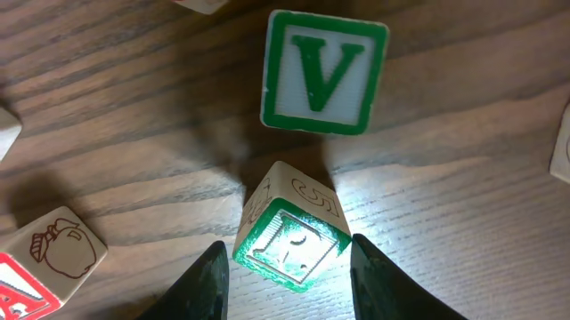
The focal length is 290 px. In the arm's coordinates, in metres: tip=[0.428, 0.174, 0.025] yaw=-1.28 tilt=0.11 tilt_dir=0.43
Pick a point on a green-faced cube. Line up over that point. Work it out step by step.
Green-faced cube: at (294, 232)
Going straight down, the gripper lands at: (281, 264)
Gap right in the picture ≈ 0.004 m
Gap up in the picture ≈ 0.012 m
Picture right, in the arm's axes = (cos(yaw), sin(yaw)) = (cos(-1.28), sin(-1.28)) = (0.287, -0.958)
Picture up, in the arm's axes = (-sin(yaw), cos(yaw)) = (0.958, 0.287)
Move = gap right × picture right + gap up × picture up = 0.004 × (0.287, -0.958) + 0.012 × (0.958, 0.287) = (0.013, 0.000) m
Goal = tip + move = (0.428, 0.174) + (0.013, 0.000) = (0.441, 0.174) m
Length of the move = √(0.013² + 0.000²) = 0.013 m
Lined up already (within 0.02 m)? 0.013 < 0.02, so yes
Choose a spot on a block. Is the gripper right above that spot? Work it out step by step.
Block: at (325, 50)
Going straight down, the gripper lands at: (281, 264)
Gap right in the picture ≈ 0.010 m
Gap up in the picture ≈ 0.066 m
Picture right, in the arm's axes = (cos(yaw), sin(yaw)) = (cos(-1.28), sin(-1.28)) = (0.287, -0.958)
Picture up, in the arm's axes = (-sin(yaw), cos(yaw)) = (0.958, 0.287)
Move = gap right × picture right + gap up × picture up = 0.010 × (0.287, -0.958) + 0.066 × (0.958, 0.287) = (0.066, 0.009) m
Goal = tip + move = (0.428, 0.174) + (0.066, 0.009) = (0.494, 0.183) m
Length of the move = √(0.066² + 0.009²) = 0.067 m
Lined up (within 0.02 m)? 0.067 ≥ 0.02, so no
